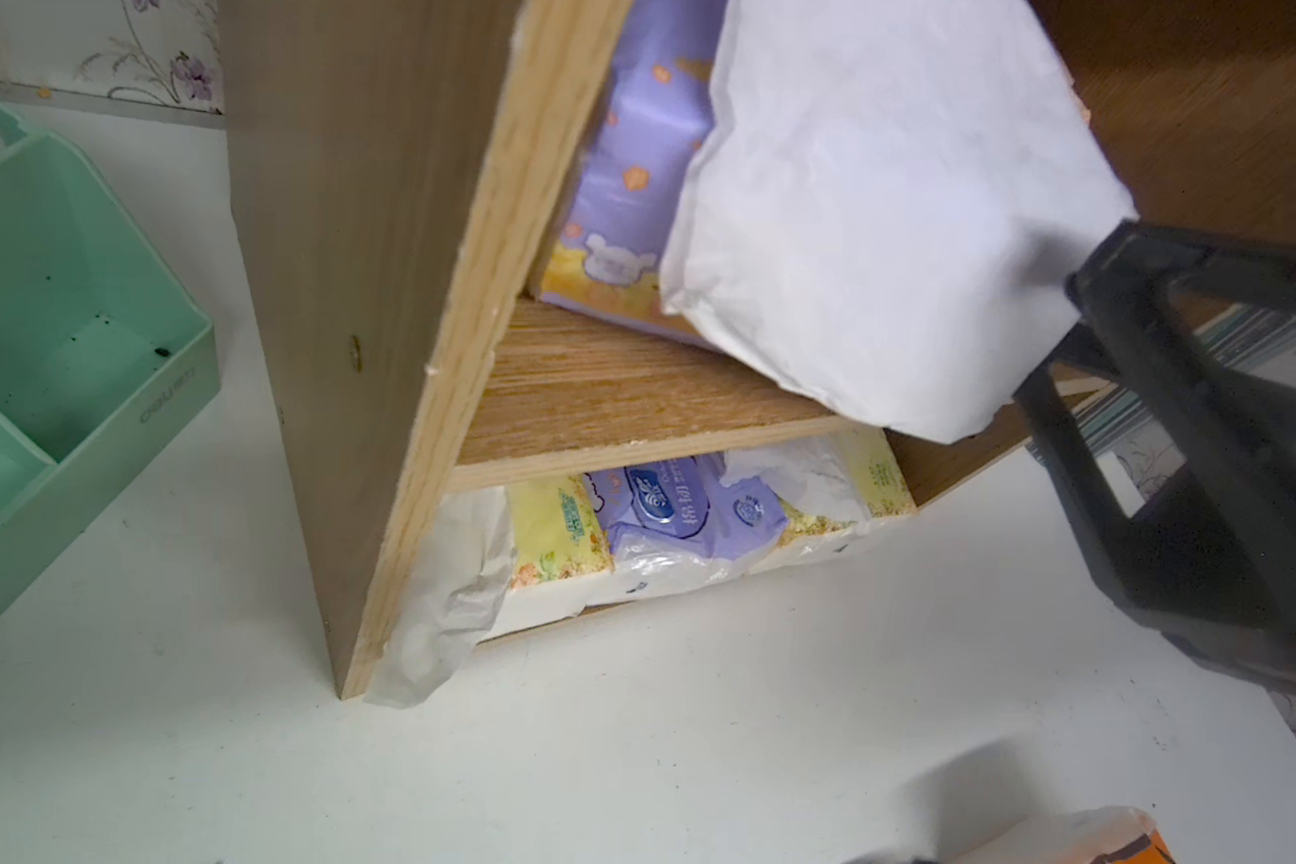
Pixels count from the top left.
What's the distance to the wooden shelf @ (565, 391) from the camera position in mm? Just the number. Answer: 160
